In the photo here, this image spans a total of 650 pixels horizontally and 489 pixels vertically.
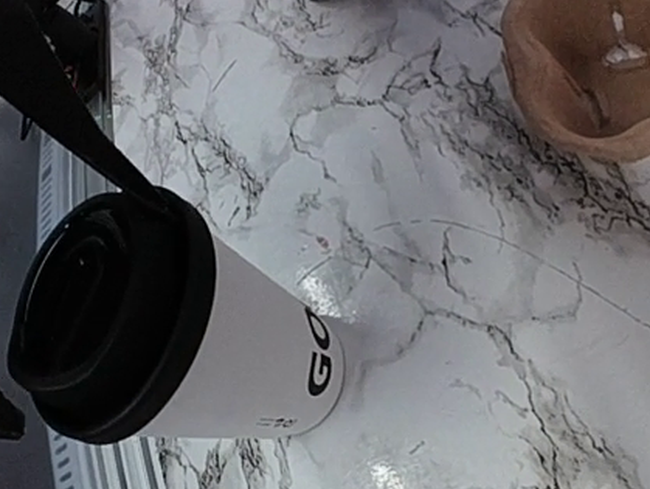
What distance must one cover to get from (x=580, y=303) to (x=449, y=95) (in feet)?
0.413

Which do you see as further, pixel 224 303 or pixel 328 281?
pixel 328 281

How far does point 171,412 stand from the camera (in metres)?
0.150

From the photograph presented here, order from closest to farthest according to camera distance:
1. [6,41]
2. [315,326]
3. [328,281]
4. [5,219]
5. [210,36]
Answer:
1. [6,41]
2. [315,326]
3. [328,281]
4. [210,36]
5. [5,219]

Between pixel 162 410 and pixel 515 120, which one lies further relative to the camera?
pixel 515 120

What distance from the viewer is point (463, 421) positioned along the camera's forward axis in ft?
0.660

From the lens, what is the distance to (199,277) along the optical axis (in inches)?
5.90

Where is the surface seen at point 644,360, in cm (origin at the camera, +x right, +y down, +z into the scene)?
(11.8, 4.2, 17.1)

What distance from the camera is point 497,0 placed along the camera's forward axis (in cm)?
26.6

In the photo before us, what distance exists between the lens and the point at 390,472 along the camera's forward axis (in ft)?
0.687

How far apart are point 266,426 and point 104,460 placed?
0.588ft

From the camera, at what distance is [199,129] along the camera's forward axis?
0.366 metres

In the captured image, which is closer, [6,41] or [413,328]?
[6,41]

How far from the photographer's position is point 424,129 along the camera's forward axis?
0.262 m

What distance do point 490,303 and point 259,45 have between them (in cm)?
25.3

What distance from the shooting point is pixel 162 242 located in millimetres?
151

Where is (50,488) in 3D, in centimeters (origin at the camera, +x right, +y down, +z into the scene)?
(-20.9, 17.9, 33.8)

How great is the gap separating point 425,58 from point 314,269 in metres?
0.129

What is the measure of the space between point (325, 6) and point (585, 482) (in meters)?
0.319

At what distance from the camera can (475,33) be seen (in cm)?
26.6

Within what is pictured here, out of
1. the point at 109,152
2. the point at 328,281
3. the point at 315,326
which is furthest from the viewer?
the point at 328,281

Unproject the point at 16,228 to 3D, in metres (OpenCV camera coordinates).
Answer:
(-0.327, -0.020, 0.505)

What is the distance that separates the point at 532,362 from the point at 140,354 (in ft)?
0.473
